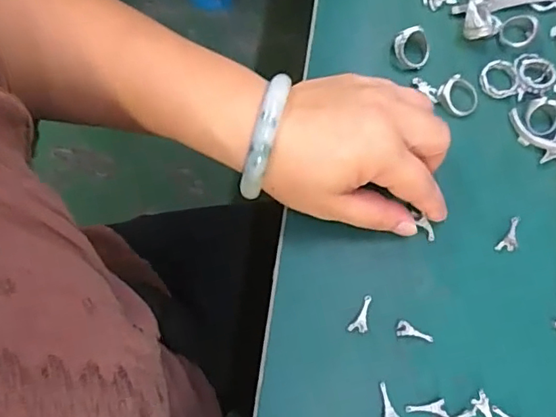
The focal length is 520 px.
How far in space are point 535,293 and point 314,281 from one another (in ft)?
0.42

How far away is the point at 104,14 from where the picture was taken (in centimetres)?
27.9

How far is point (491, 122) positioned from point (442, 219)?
0.247 ft

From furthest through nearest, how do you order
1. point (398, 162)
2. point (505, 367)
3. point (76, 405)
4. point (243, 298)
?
point (243, 298) → point (505, 367) → point (398, 162) → point (76, 405)

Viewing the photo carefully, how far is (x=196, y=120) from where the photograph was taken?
0.26 metres

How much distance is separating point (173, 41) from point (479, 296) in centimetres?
22.2

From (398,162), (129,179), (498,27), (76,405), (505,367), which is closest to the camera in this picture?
(76,405)

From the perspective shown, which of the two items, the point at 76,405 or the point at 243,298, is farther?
the point at 243,298

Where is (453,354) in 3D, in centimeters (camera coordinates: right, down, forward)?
(9.8, 8.2, 28.5)

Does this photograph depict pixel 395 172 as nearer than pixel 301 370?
Yes

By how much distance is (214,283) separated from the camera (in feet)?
1.64

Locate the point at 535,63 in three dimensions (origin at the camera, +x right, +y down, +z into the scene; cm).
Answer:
(16.7, -9.4, 32.5)

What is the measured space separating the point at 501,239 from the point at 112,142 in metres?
0.94

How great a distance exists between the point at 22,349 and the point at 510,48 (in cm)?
32.3

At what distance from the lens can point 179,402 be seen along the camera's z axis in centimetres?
34.9

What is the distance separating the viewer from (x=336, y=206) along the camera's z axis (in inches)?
10.80

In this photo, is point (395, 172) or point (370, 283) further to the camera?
point (370, 283)

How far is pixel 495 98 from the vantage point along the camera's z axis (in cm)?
32.4

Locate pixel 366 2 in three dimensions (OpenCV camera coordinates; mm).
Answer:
(60, -140, 347)

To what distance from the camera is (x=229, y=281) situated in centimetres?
49.9

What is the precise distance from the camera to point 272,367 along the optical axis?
0.945ft

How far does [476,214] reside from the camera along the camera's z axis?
0.999ft

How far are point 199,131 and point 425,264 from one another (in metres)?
0.15
